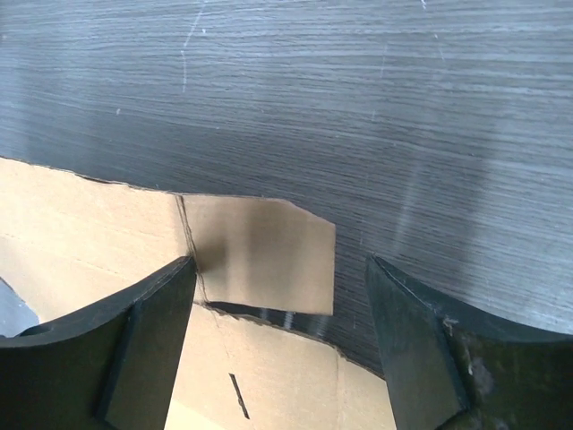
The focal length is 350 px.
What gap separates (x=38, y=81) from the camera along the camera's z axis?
35.7cm

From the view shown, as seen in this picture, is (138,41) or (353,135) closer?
(353,135)

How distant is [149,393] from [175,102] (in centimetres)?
22.1

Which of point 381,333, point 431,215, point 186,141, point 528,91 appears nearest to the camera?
point 381,333

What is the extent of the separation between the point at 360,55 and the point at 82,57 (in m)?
0.260

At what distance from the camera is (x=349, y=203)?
0.210 meters

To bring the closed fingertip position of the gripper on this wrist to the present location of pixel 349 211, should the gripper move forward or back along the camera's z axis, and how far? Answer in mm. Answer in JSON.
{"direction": "forward", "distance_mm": 62}

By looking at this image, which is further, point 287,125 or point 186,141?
point 186,141

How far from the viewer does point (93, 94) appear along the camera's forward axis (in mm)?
315

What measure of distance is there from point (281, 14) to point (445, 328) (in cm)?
20.4

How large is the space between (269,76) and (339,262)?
0.125 metres

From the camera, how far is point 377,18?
18.6 cm

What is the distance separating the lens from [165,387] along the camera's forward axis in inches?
4.48

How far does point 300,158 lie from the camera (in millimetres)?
222

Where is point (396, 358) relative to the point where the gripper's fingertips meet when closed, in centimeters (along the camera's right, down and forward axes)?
(3.8, 2.6, -4.0)

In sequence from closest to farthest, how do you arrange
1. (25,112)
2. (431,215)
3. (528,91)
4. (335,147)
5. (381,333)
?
(381,333) → (528,91) → (431,215) → (335,147) → (25,112)

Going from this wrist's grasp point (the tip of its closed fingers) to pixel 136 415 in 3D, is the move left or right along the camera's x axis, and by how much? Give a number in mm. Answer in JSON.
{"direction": "left", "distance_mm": 36}

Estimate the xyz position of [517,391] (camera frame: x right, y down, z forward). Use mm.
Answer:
(38, 28, 57)

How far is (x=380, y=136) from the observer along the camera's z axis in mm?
195

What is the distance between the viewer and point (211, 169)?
26.0 cm

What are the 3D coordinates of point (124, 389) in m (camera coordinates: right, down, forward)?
(-0.038, 0.041, 0.085)

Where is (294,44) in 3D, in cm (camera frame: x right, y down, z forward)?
(0.8, -10.6, 21.2)

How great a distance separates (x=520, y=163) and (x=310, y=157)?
110mm

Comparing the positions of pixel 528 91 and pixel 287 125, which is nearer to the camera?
pixel 528 91

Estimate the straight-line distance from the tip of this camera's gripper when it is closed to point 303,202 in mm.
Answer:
83

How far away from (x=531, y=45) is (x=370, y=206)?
0.105 m

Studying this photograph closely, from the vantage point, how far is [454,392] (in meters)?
0.072
